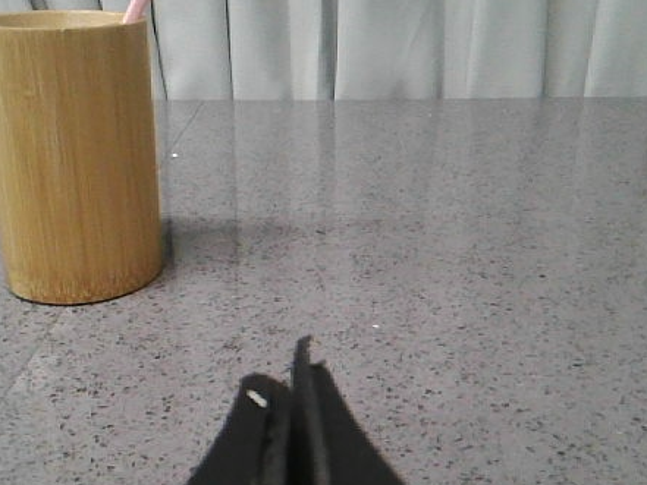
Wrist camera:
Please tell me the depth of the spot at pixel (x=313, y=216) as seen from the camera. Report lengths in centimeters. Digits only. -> 45.5
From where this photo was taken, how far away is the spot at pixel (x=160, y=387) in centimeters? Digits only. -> 28.4
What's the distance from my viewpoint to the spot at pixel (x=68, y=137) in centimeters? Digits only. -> 31.0
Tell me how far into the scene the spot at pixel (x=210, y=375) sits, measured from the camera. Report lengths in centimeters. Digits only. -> 29.2
